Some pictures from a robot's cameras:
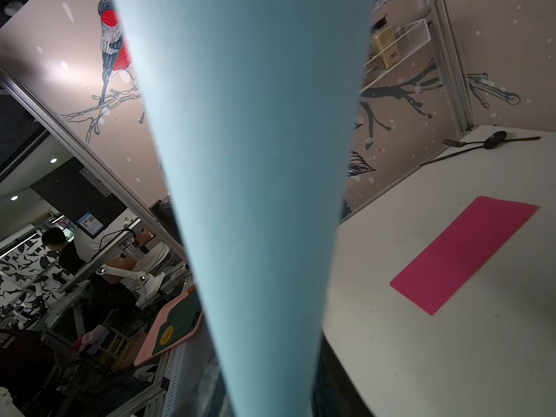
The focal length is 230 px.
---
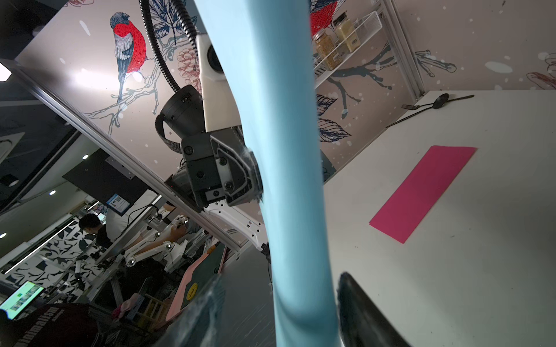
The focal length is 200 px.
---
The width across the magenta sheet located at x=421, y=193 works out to 10.0 cm.
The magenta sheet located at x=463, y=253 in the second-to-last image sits 48.4 cm from the camera.
